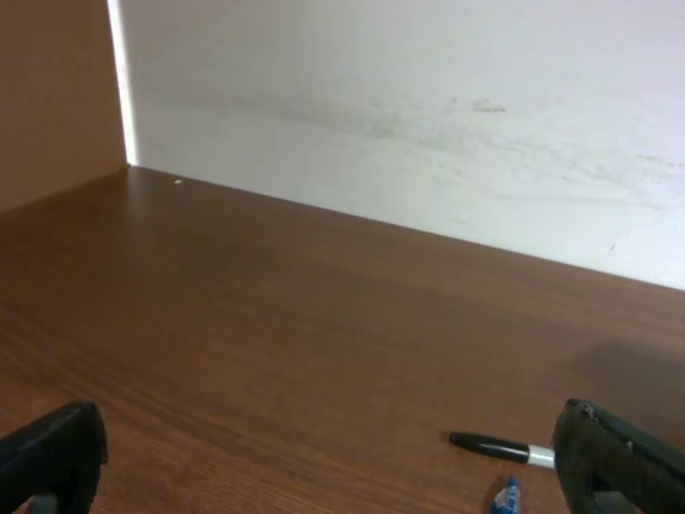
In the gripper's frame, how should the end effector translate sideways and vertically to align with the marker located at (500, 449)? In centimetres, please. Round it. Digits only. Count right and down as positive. (+11, +18)
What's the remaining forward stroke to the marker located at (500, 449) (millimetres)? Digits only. 151
